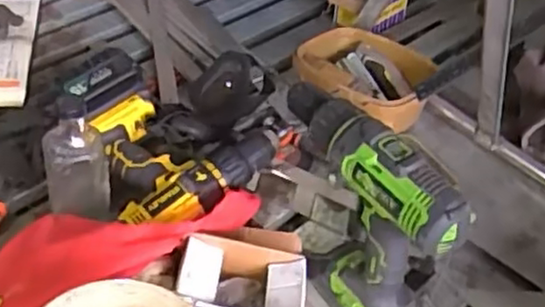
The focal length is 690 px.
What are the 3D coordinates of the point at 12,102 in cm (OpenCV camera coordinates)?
(-35.4, -7.0, 93.2)

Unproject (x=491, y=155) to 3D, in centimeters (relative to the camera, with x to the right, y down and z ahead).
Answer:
(30.0, 0.1, 94.7)

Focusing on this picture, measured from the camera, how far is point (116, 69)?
0.887 meters

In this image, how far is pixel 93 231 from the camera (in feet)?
2.343

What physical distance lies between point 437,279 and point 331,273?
14.1 centimetres

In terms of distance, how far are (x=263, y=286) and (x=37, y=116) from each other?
38.2 centimetres

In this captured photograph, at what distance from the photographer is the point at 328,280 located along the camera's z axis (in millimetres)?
747

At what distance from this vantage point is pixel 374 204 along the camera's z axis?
63.4cm

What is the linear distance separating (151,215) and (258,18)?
0.523m

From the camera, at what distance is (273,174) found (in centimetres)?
88.6

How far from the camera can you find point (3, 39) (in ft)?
3.259

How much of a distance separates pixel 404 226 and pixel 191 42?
0.592 m

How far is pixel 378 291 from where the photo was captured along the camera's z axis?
2.314 ft

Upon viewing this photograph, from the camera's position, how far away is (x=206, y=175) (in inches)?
30.75

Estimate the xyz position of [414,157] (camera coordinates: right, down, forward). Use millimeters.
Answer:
(125, 3, 608)

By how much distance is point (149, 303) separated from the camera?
0.638m
